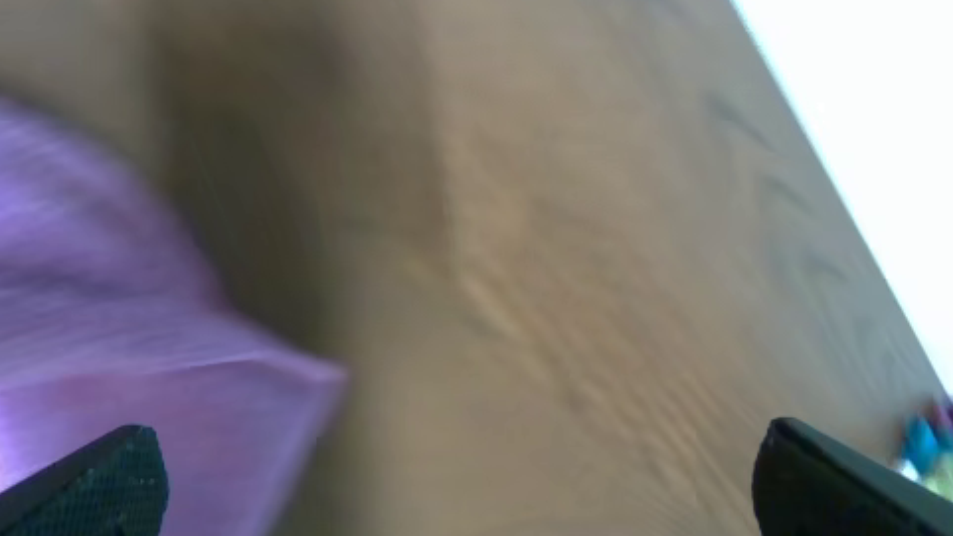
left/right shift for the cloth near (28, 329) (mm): left: 94
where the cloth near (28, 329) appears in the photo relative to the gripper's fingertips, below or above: above
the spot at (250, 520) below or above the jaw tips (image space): below
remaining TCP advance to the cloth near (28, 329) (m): 0.048
